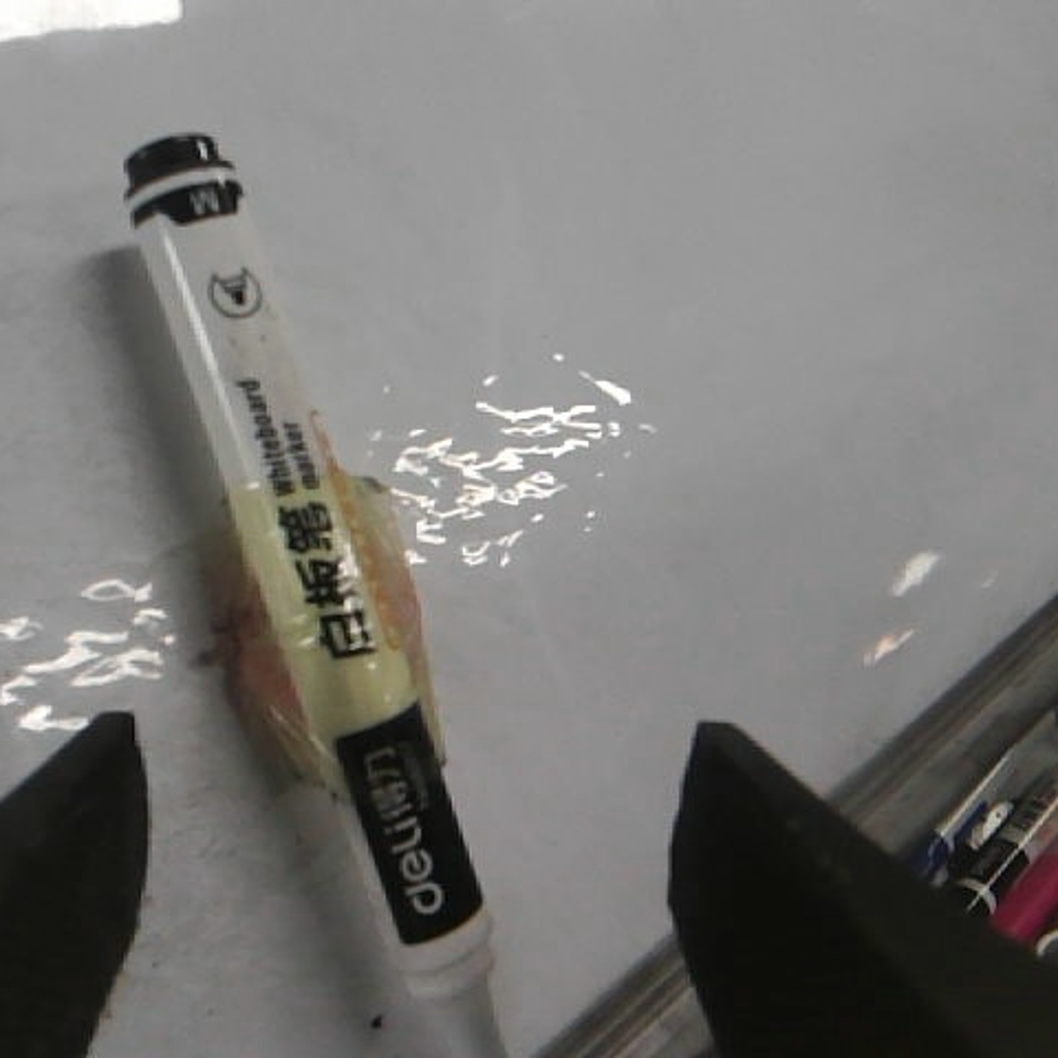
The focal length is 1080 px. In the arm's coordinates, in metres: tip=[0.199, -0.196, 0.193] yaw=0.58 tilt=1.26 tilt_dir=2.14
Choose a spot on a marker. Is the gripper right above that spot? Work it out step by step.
Marker: at (364, 743)
Going straight down, the gripper lands at: (385, 981)
Offset right in the picture ~ -0.005 m
Offset up in the picture ~ 0.018 m
Picture right, in the arm's axes = (cos(yaw), sin(yaw)) = (cos(0.58), sin(0.58)) = (0.836, 0.548)
Picture up, in the arm's axes = (-sin(yaw), cos(yaw)) = (-0.548, 0.836)
Move = offset right * picture right + offset up * picture up = -0.005 * (0.836, 0.548) + 0.018 * (-0.548, 0.836) = (-0.014, 0.012) m
Target = tip + move = (0.199, -0.196) + (-0.014, 0.012) = (0.185, -0.184) m
Distance to move = sqrt((-0.014)**2 + 0.012**2) = 0.018 m
Lined up (within 0.02 m)? 0.018 < 0.02, so yes
